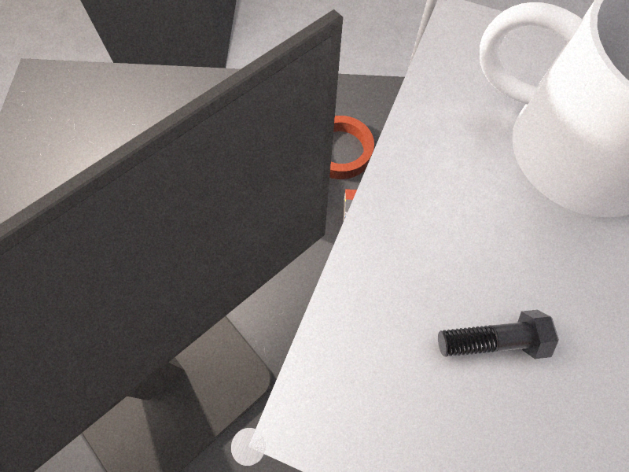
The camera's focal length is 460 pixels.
The camera sees the mug at 571,105 at a depth of 205mm.
The depth of the point at 142,432 is 562mm.
Between the bolt at 504,337 and the monitor at 164,268, the one lying at greater depth is the monitor.
Compared with the point at 184,123, the point at 75,18 is farther from the lens by 1520mm.
In this photo, of the point at 57,377 and the point at 258,382, the one closer to the camera is the point at 57,377.
Relative to the camera, the point at 366,192 sits at a depth of 247mm.
